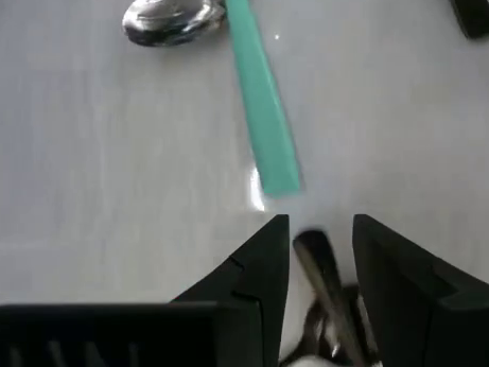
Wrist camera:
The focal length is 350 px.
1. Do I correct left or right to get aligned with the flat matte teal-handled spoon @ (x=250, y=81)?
left
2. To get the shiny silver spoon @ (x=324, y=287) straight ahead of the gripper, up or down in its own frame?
down
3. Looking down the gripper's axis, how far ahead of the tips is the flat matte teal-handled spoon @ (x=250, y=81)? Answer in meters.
~0.085 meters
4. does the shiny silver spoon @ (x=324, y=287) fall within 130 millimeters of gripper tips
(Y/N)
Y
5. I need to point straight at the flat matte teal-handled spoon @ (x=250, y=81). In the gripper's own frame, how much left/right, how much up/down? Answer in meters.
left by 0.034 meters and up by 0.039 meters
